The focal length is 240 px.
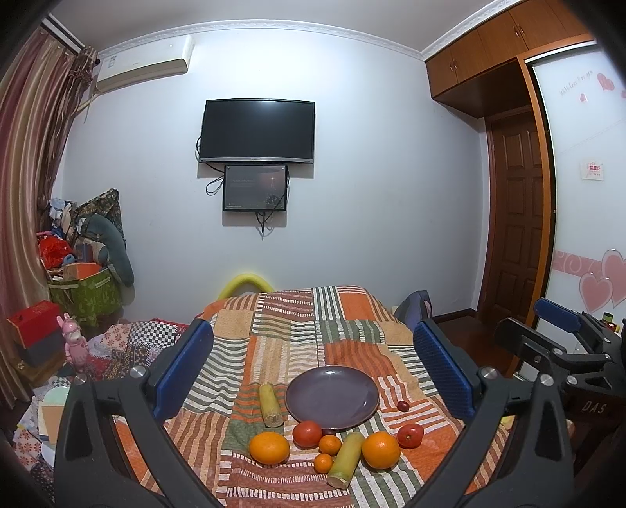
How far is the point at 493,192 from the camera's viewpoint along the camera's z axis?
1736 millimetres

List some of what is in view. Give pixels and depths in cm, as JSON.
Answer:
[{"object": "patchwork bedspread", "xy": [301, 313], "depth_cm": 80.6}, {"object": "empty purple plate", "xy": [333, 397], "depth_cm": 44.0}]

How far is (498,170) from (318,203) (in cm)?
173.3

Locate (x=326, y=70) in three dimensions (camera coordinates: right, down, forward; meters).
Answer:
(0.087, -1.345, 1.405)

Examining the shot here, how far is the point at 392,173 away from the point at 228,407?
1706 mm

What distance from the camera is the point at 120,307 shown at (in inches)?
52.12

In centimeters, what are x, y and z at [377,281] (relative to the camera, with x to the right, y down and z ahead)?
(47.2, 22.0, 175.4)

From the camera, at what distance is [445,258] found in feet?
6.143

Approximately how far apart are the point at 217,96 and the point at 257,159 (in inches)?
23.46

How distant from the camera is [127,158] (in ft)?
3.980

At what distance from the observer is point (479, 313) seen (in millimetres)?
1936

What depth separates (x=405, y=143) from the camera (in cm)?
162.1

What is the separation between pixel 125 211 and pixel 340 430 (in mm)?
1748

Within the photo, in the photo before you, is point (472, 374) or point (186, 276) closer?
point (472, 374)

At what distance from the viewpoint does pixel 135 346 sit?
73.0 cm

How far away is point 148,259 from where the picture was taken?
4.478 ft

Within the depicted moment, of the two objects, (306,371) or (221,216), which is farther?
(221,216)

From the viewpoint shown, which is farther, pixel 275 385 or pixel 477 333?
pixel 477 333
